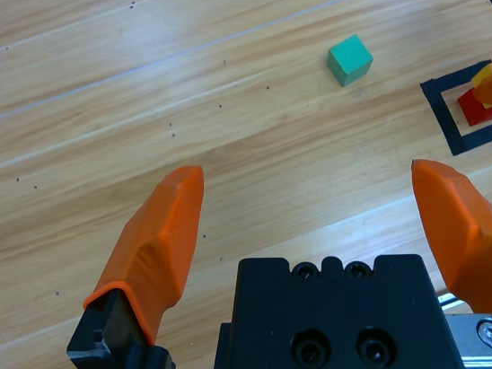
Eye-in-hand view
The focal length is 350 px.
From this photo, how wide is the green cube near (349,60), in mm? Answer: 53 millimetres.
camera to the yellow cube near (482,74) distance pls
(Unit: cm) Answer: 37.3 centimetres.
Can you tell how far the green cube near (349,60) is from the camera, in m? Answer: 0.427 metres.
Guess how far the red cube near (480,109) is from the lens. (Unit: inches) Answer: 16.3 inches.
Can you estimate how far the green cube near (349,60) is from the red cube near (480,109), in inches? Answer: 6.5 inches.
